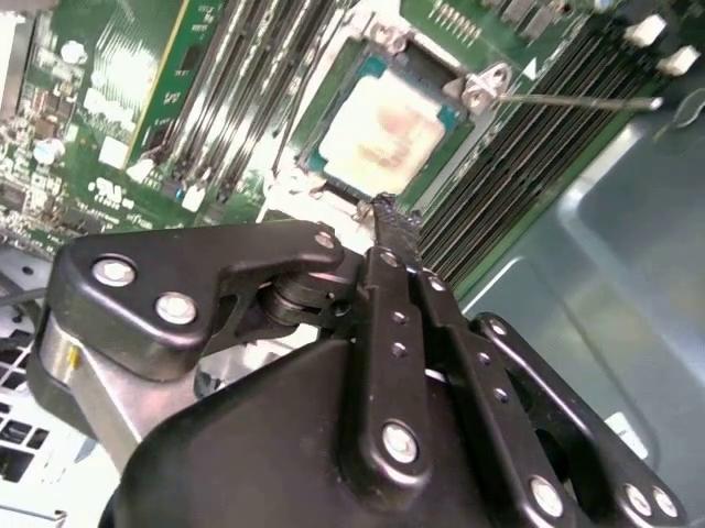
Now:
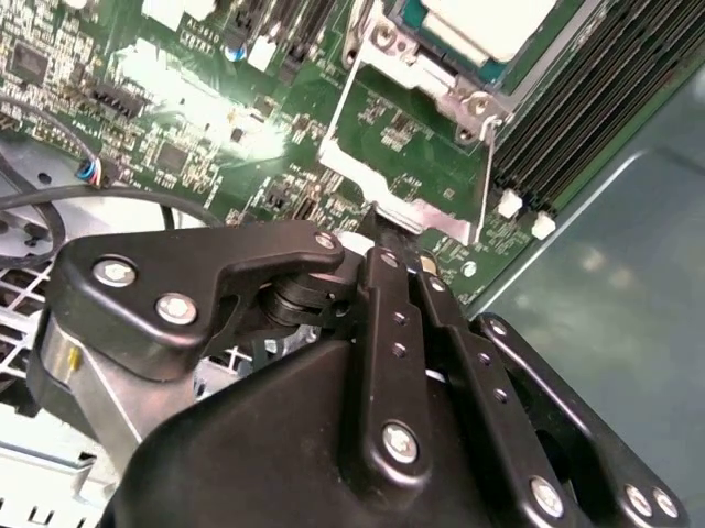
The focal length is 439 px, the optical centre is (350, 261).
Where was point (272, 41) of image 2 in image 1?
[202, 187]
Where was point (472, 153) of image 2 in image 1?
hidden
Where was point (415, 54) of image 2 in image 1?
[321, 190]
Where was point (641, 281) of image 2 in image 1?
hidden
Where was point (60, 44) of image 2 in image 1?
[35, 182]
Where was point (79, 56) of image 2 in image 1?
[51, 190]
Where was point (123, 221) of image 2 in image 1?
hidden
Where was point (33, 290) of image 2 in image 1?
[19, 365]
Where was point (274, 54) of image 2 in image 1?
[205, 195]
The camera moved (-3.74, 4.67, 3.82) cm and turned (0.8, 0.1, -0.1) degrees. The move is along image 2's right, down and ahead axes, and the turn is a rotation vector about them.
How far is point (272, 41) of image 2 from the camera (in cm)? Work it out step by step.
Match in image 1: (202, 187)
Lens distortion: small
Corrected for the turn = (202, 187) rotated by (-0.8, -0.1, 0.1) degrees = (202, 193)
Shift in y = 193 - 41 = 152 px
Pixels from centre = 193 - 261 = -68 px
Depth = (focal length × move down - pixels from centre × move ahead) / shift = (439 × 4.67 - (-68) × 3.82) / 152 = (2050.13 - (-259.76)) / 152 = 2309.89 / 152 = 15.2 cm
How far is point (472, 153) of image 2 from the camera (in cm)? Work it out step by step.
Match in image 1: hidden, so can't triangulate
Depth by eye ≈ 18.8 cm
